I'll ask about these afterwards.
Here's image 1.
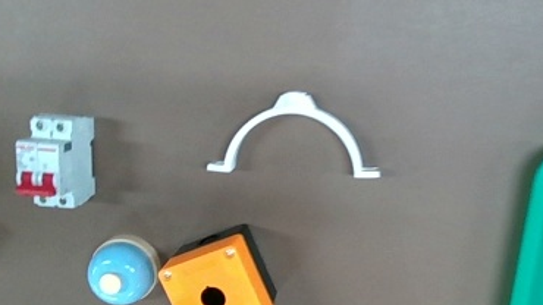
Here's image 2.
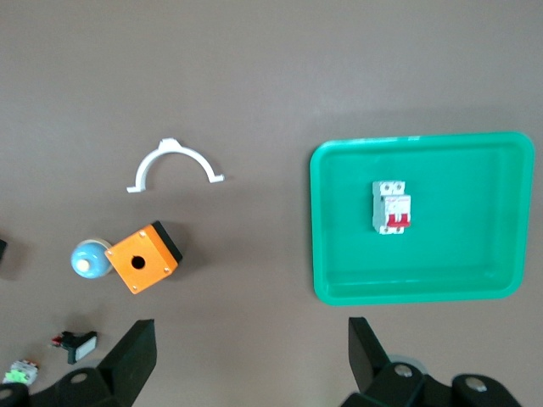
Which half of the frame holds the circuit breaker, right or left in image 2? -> right
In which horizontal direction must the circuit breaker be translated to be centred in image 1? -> right
